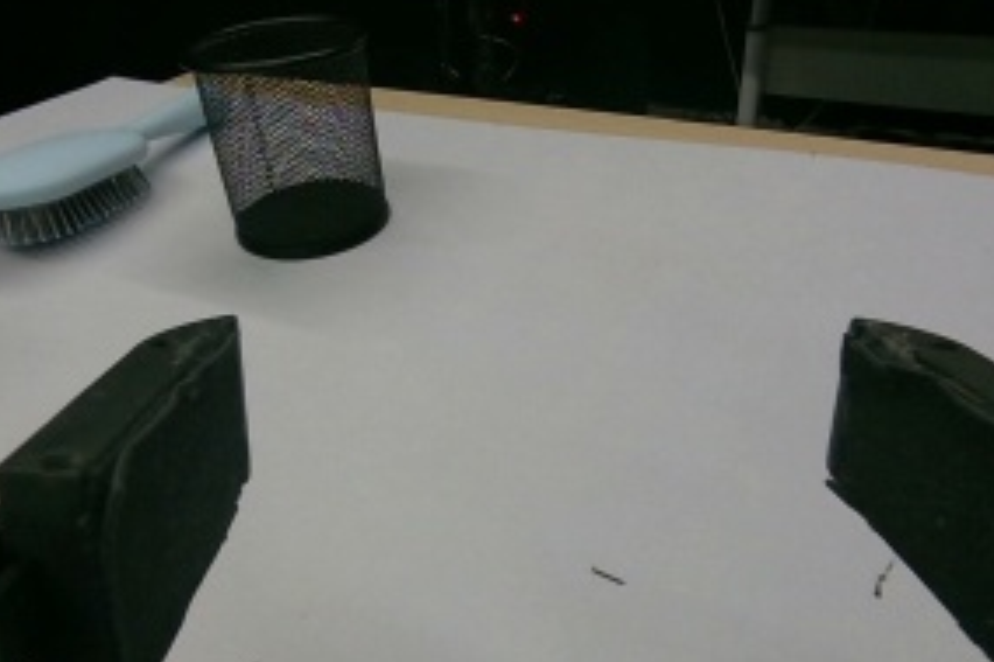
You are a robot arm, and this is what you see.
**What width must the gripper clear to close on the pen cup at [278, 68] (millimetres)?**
Just about 75mm.

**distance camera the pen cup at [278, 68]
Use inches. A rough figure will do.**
About 13in.

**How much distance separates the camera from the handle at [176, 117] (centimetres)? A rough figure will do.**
About 53cm.

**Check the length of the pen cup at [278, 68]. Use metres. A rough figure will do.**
around 0.13m

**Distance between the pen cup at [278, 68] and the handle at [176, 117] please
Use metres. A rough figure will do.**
I'd say 0.24m.

